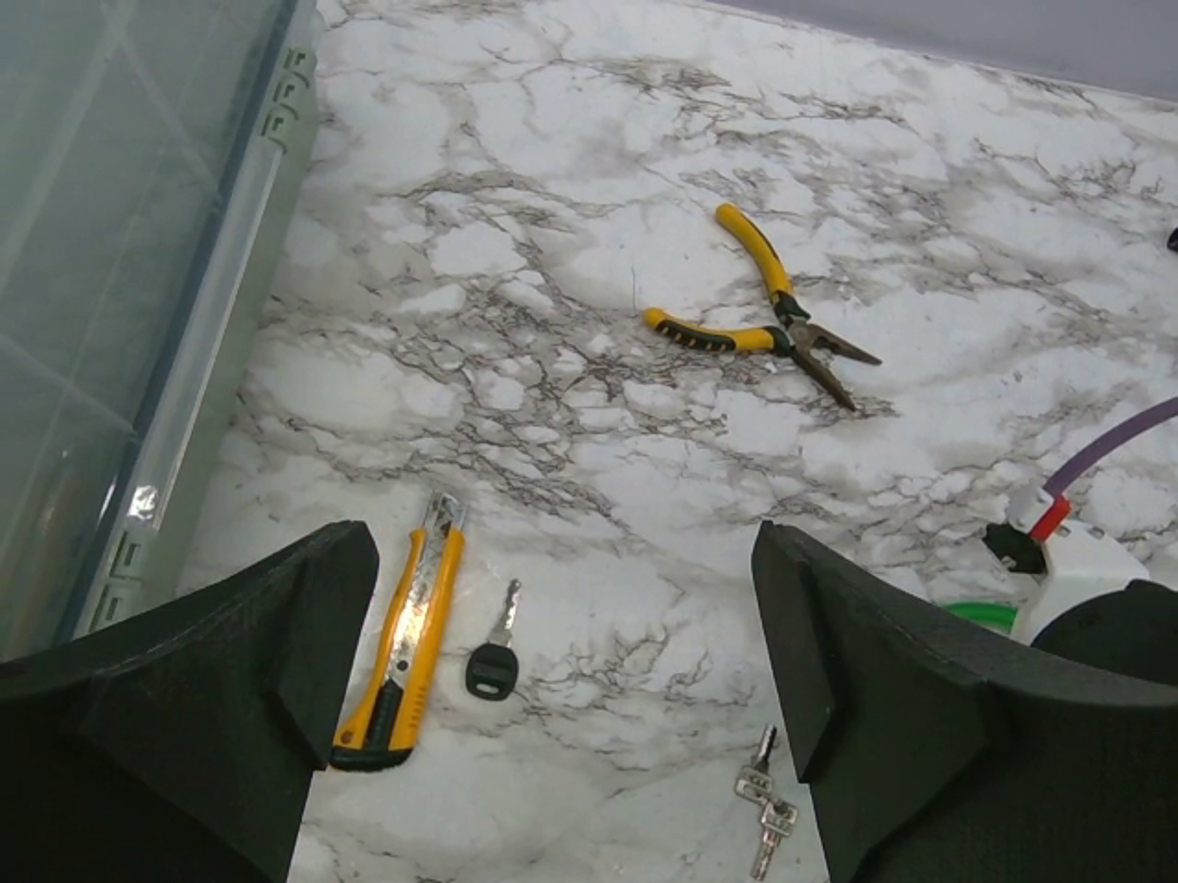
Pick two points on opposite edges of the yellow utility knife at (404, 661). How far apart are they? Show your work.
Physical size ≈ 13.8 cm
Endpoints: (364, 770), (463, 505)
Apparent size = √((463 - 364)² + (770 - 505)²) = 283 px
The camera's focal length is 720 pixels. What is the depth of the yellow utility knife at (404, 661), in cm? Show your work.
Distance from the camera = focal length × physical size / apparent size = 720 × 13.8 / 283 = 35.1 cm
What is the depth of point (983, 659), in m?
0.08
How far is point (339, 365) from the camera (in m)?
0.42
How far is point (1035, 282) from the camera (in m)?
0.53
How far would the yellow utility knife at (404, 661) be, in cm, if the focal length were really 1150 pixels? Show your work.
Distance from the camera = focal length × physical size / apparent size = 1150 × 13.8 / 283 = 56.1 cm
